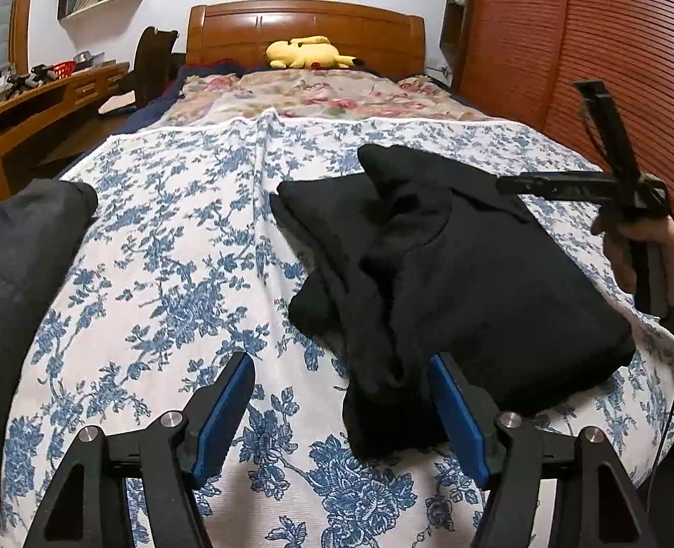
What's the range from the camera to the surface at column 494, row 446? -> The surface at column 494, row 446 sits about 6.4 cm away.
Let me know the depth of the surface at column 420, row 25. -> I'd estimate 139.9 cm.
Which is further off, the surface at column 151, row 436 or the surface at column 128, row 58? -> Probably the surface at column 128, row 58.
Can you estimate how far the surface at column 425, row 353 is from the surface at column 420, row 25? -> Straight line: 206.2 cm.
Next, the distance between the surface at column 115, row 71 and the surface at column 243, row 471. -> That's roughly 194.9 cm.
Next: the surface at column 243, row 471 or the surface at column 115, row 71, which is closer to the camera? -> Closer: the surface at column 243, row 471
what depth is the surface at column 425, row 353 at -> The surface at column 425, row 353 sits about 12.5 cm away.
